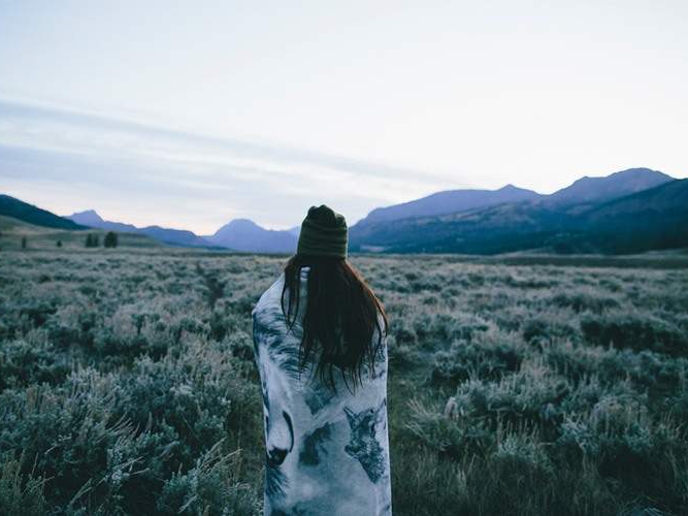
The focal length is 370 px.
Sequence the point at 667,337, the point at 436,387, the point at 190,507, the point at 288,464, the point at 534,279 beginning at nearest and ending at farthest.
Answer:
the point at 288,464
the point at 190,507
the point at 436,387
the point at 667,337
the point at 534,279

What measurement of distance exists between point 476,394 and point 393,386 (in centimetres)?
149

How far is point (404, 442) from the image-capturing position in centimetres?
411

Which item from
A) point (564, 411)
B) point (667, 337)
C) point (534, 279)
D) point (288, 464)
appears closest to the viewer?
point (288, 464)

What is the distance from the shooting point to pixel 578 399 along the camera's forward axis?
4635 mm

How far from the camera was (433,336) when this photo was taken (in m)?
8.44

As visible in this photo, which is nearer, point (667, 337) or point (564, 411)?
point (564, 411)

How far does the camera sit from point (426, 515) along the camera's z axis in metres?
2.94

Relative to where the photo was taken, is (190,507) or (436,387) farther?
(436,387)

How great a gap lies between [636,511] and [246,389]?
3848mm

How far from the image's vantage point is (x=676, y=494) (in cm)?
315

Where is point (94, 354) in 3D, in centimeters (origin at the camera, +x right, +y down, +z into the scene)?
(-410, 159, 592)

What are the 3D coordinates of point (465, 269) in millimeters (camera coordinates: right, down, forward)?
(8575, 876, 26482)

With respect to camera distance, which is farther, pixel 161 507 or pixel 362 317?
pixel 161 507

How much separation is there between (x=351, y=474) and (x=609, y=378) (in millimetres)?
5978

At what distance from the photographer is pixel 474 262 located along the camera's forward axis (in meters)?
43.5

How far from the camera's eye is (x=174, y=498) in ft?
8.58

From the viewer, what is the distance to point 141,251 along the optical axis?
66.9m

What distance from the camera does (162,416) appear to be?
3.65 meters

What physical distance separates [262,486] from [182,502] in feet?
2.61

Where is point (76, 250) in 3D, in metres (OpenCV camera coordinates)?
(-45.85, -1.24, 61.76)

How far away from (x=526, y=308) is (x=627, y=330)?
2.60 m

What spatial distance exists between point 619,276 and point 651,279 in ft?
9.05
